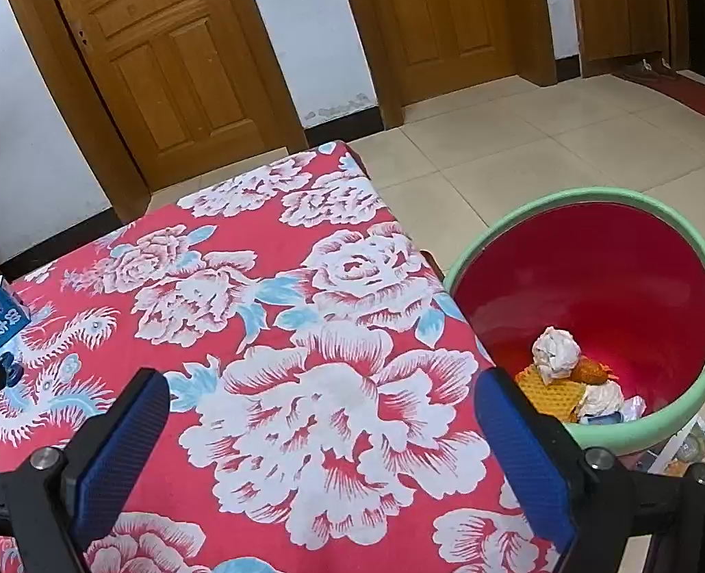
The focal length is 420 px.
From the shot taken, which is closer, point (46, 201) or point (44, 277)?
point (44, 277)

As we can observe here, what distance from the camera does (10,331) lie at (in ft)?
1.300

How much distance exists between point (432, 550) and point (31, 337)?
1.551 ft

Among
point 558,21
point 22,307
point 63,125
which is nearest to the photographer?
point 22,307

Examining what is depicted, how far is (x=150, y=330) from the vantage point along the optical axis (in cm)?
33.8

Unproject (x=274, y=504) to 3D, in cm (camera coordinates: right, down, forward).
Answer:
(-4.0, 11.8, 20.2)

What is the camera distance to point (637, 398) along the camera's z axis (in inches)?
15.45

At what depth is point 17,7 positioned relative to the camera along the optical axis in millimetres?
1034

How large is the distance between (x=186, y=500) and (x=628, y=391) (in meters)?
0.479

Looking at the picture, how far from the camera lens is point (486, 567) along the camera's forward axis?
151mm

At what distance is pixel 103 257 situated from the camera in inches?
18.60

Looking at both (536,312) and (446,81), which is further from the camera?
(446,81)

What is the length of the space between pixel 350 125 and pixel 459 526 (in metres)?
1.819

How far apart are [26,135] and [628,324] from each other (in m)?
2.201

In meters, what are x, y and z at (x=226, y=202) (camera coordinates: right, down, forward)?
(-0.149, -0.099, 0.477)

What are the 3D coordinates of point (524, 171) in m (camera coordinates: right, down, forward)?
(0.603, -0.387, 1.334)

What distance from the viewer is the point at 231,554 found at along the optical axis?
0.603ft

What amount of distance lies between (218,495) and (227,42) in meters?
1.888

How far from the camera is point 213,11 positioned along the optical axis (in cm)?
148.8

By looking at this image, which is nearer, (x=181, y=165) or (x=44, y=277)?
(x=44, y=277)

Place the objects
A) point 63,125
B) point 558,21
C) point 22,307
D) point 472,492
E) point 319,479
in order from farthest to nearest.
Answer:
point 558,21 → point 63,125 → point 22,307 → point 319,479 → point 472,492

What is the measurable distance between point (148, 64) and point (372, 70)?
1058 millimetres

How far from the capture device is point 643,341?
15.09 inches
